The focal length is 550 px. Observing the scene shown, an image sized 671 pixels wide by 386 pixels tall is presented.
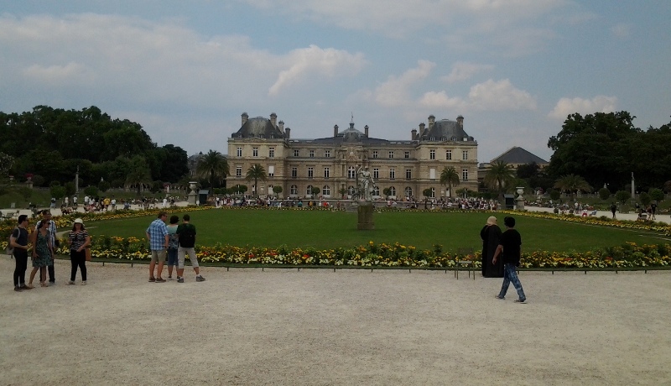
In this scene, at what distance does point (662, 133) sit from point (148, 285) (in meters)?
64.9

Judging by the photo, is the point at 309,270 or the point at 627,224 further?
the point at 627,224

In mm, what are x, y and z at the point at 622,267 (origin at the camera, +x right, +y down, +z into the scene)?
(7646, 1976, 14617)

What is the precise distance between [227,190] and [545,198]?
4193 centimetres

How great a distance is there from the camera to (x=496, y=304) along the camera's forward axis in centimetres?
1016

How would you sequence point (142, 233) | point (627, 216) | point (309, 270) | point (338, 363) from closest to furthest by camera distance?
point (338, 363)
point (309, 270)
point (142, 233)
point (627, 216)

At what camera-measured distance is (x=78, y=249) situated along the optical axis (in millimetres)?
11656

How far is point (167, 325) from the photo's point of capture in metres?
8.36

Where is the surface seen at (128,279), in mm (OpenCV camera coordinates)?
(-4706, 1976, 12500)

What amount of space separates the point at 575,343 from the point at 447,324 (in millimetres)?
1860

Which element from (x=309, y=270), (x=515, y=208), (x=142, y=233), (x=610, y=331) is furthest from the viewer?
(x=515, y=208)

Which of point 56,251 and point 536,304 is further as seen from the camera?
point 56,251

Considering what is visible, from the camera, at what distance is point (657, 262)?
15031mm

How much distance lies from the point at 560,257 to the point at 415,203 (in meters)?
40.8

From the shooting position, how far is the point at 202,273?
44.6 ft

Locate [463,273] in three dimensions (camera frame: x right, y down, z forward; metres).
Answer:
(3.22, 2.04, 13.82)

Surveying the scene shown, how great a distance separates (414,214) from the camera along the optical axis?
1645 inches

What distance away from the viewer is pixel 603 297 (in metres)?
10.9

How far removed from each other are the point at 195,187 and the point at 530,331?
45589 millimetres

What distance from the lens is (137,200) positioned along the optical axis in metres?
58.0

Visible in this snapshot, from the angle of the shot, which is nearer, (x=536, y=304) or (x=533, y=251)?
(x=536, y=304)

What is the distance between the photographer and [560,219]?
3525cm

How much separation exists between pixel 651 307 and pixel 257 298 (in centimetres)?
723
